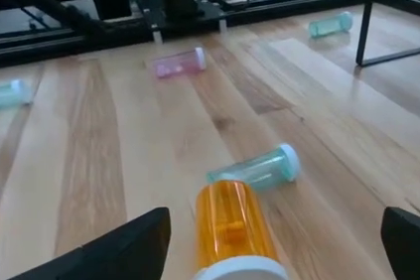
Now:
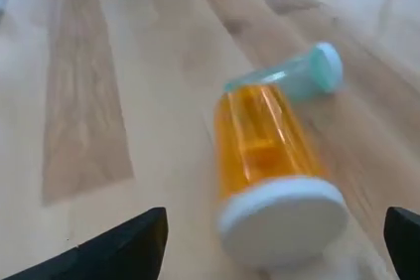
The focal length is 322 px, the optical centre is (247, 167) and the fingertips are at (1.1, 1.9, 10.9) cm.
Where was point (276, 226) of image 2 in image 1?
out of view
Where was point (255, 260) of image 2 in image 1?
out of view
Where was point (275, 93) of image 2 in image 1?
[245, 187]
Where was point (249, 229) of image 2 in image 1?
out of view
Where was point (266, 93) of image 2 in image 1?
[238, 187]
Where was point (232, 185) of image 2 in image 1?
[205, 258]
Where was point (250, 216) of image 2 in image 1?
out of view
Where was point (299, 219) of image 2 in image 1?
out of view
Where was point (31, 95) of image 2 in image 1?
[50, 177]
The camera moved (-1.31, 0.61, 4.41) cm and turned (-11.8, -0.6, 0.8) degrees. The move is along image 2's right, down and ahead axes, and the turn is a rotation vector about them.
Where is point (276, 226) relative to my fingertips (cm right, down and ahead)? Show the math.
Same point in image 1: out of view, so can't triangulate
Depth by eye ≈ 10.6 cm
Right of the camera = (x - centre x) × depth / focal length = (276 - 247) × 10.6 / 322 = 1.0 cm
Down from the camera = (y - centre y) × depth / focal length = (226 - 167) × 10.6 / 322 = 1.9 cm
From the fingertips = (right, down, depth) - fingertips = (1.0, 1.9, 10.6) - (1.1, 1.9, 10.9) = (-0.1, 0.0, -0.3) cm
If I closed now, would that point be between the fingertips? yes
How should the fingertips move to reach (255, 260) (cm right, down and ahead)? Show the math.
Same point in image 1: out of view, so can't triangulate
Depth by eye ≈ 12.0 cm
Right of the camera = (x - centre x) × depth / focal length = (255 - 247) × 12.0 / 322 = 0.3 cm
Down from the camera = (y - centre y) × depth / focal length = (260 - 167) × 12.0 / 322 = 3.5 cm
From the fingertips = (right, down, depth) - fingertips = (0.3, 3.5, 12.0) - (1.1, 1.9, 10.9) = (-0.8, 1.6, 1.1) cm
If I closed now, would that point be between the fingertips? no
